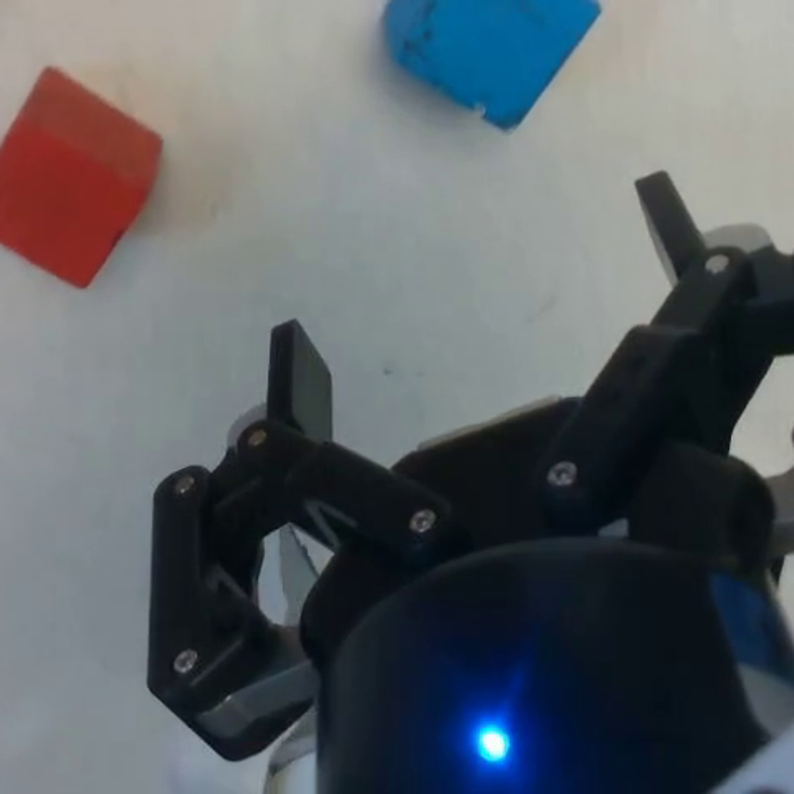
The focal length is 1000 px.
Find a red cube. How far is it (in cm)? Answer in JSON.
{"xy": [70, 177], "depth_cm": 34.5}
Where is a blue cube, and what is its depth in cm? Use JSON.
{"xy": [492, 53], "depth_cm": 32.6}
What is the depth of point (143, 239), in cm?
41.5
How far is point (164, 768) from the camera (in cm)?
64.0
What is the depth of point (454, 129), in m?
0.393
